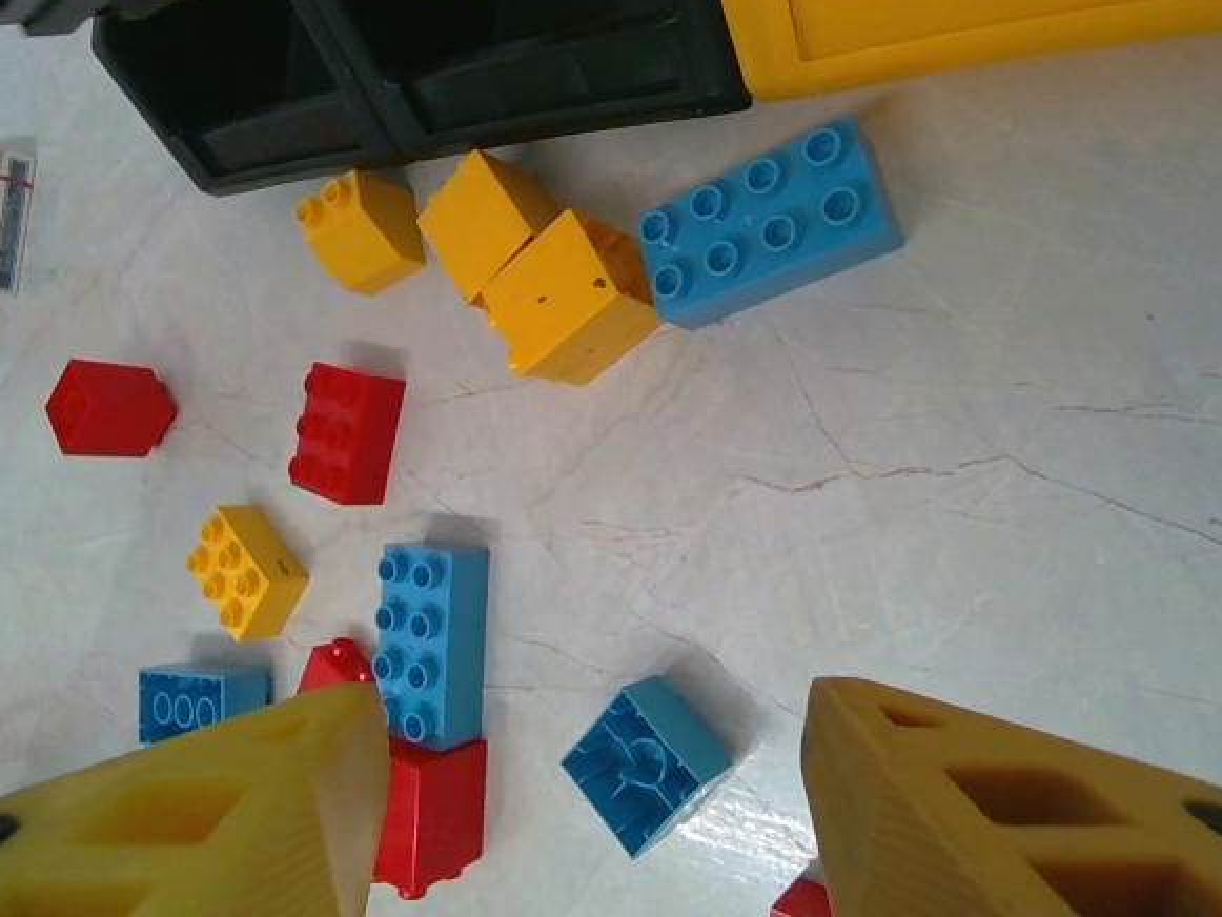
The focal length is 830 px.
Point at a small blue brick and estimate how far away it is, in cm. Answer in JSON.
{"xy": [642, 760], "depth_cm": 22.8}
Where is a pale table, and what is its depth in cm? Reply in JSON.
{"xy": [1010, 434], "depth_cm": 19.3}
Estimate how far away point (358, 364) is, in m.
0.33
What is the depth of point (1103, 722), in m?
0.18
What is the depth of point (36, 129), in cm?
50.9
